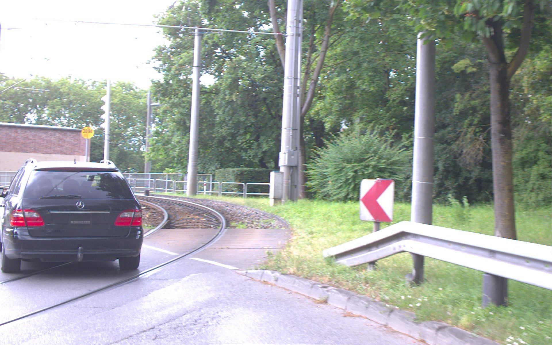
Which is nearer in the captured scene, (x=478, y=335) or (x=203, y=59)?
(x=478, y=335)

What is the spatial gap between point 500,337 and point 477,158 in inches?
1125

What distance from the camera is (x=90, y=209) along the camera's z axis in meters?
11.8

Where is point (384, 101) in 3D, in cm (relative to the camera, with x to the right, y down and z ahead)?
(477, -287, 4239)

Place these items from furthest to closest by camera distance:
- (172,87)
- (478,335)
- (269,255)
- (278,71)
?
1. (172,87)
2. (278,71)
3. (269,255)
4. (478,335)

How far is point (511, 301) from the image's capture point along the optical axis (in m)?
8.07

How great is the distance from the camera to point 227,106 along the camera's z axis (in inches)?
2032

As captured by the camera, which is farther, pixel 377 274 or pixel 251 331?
pixel 377 274

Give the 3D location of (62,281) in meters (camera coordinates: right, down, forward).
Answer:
(-2.59, 1.37, 12.08)

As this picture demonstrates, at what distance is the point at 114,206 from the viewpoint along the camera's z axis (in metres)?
11.9

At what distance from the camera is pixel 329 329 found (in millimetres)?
8760

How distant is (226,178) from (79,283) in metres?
39.7

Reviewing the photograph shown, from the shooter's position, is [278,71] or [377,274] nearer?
[377,274]

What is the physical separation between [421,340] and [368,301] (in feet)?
4.72

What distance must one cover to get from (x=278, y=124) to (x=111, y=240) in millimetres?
38216

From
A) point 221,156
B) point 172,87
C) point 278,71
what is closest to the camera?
point 278,71

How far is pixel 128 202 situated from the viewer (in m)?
11.9

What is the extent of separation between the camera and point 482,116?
3656 cm

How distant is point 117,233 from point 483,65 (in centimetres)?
2863

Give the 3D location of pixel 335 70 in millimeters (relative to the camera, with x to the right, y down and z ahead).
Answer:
(2736, -4377, 44262)

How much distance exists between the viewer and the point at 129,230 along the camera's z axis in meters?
12.0

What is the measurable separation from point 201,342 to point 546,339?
2.88 meters

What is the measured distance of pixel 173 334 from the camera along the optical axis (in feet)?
28.0
